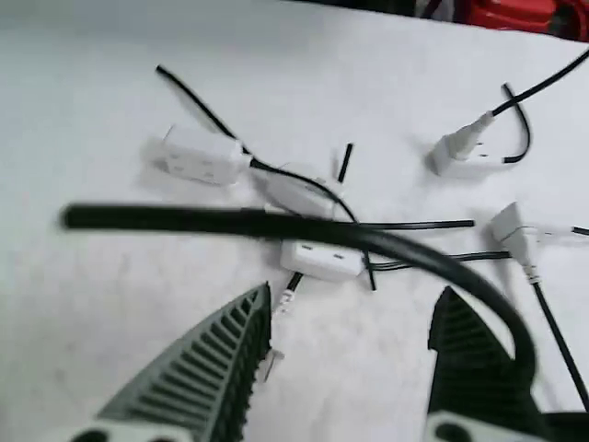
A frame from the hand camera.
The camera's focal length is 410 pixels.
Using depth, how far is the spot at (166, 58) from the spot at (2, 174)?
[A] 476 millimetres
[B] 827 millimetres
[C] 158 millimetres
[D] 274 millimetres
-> C
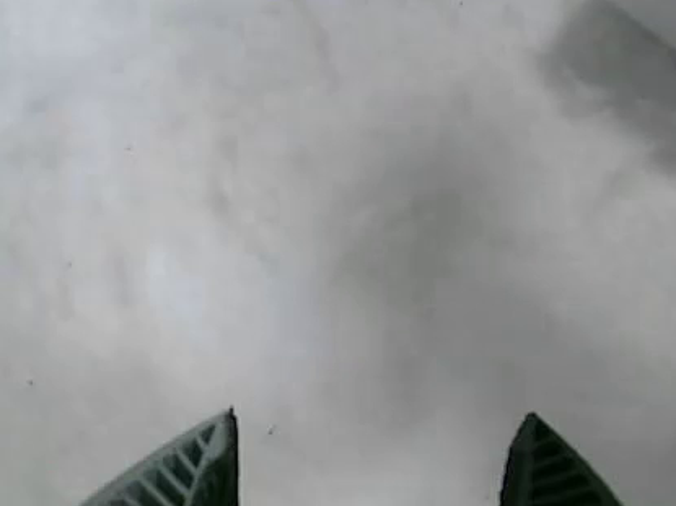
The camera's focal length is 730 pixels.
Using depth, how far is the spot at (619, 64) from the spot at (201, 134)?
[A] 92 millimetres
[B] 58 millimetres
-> A
